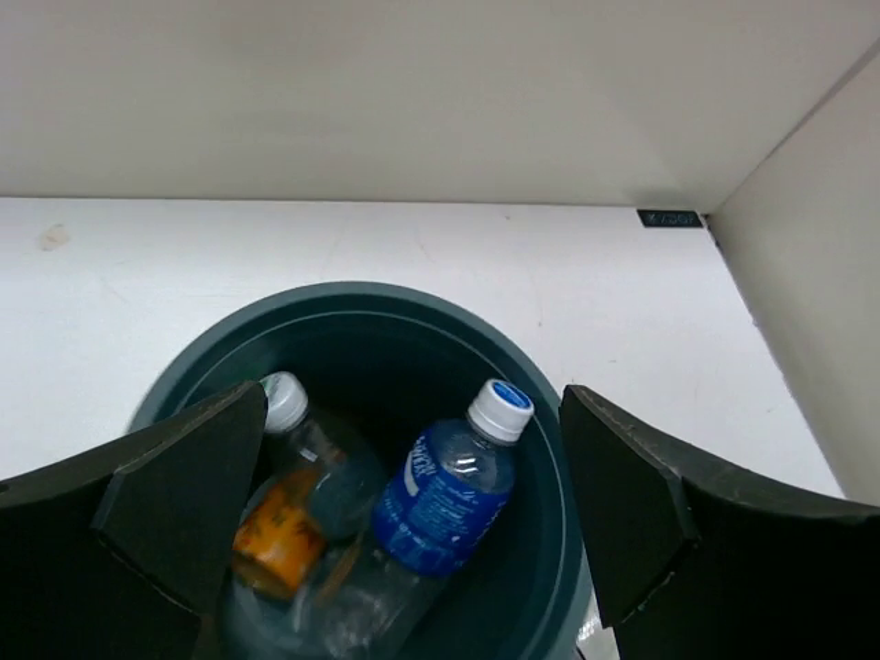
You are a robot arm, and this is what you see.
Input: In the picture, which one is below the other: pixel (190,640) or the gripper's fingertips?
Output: Pixel (190,640) appears below the gripper's fingertips in the picture.
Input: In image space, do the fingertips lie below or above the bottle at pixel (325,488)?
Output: In the 2D image, the fingertips are above the bottle at pixel (325,488).
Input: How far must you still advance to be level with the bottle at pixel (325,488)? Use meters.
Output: I'd say 0.066 m.
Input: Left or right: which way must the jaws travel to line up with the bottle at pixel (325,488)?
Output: I'm going with left.
